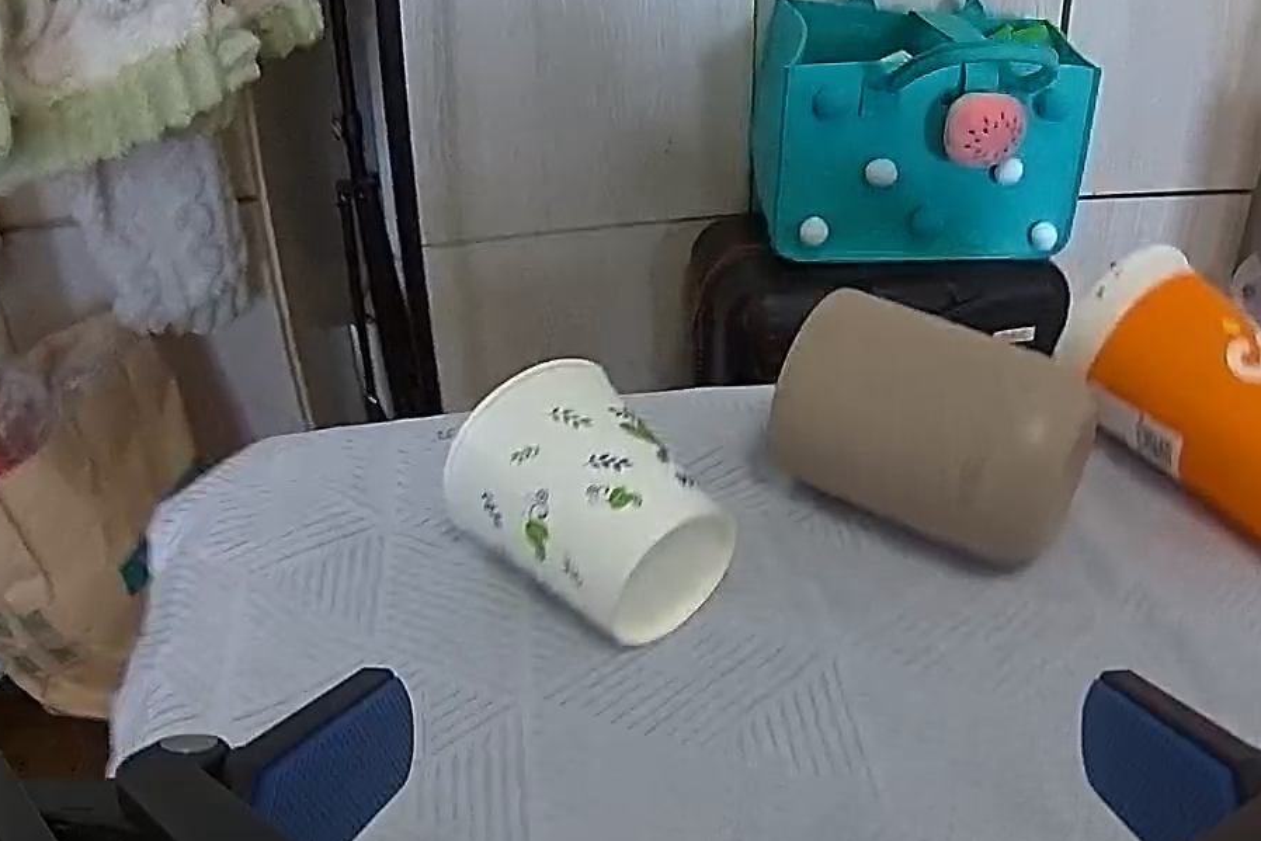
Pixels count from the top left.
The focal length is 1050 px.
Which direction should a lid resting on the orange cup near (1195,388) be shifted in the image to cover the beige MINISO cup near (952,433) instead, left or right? left
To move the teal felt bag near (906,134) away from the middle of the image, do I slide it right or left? right
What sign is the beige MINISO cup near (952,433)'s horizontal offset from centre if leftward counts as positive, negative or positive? negative
